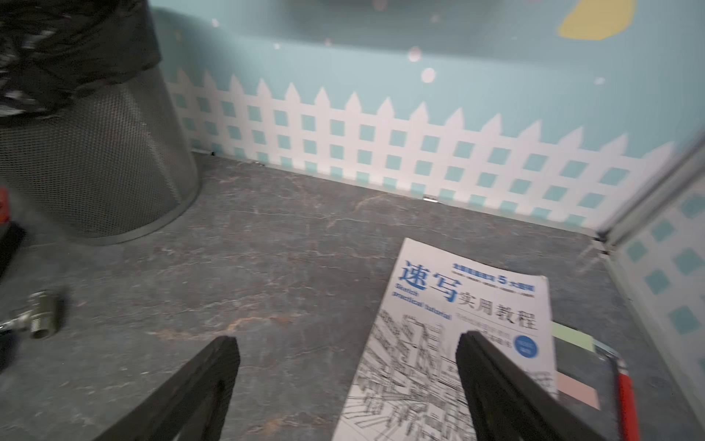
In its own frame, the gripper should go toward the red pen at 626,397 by 304 mm right and 200 mm down.
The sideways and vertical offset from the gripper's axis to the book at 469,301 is 170 mm right and 170 mm down.
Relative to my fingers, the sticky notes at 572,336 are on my right.
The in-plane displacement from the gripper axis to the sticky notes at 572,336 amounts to 290 mm right and 187 mm down.
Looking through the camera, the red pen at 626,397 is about 270 mm away.
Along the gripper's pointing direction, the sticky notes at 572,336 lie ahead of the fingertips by 160 mm.
